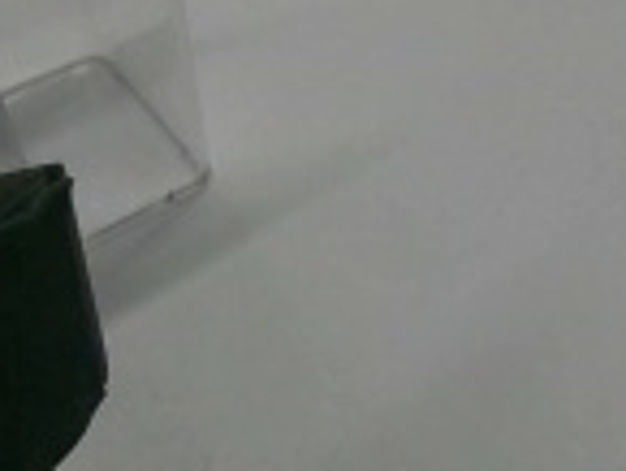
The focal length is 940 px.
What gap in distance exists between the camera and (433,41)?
28.2 centimetres

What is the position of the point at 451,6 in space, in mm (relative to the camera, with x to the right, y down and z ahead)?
(43, -70, 291)

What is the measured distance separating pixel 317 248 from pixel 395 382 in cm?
4.2

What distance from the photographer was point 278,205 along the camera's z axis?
245 mm

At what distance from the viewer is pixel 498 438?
0.202 m

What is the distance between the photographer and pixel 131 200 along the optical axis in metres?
0.239

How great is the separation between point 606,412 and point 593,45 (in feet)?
0.410

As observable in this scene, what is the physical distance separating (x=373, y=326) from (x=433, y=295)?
17mm

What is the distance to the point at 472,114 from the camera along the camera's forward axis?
26.2 centimetres

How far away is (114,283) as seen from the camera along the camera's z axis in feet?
0.759

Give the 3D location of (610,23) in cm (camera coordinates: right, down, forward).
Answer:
(9.3, -6.6, 28.5)

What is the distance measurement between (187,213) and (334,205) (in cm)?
3.6

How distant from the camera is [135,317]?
0.225 m

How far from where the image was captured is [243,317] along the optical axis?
0.736ft

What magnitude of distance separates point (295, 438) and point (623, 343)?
80 millimetres

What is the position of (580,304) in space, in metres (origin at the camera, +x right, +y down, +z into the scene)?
(0.065, 0.017, 0.222)

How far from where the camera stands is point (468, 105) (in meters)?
0.265

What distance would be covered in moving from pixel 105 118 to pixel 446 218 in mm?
84
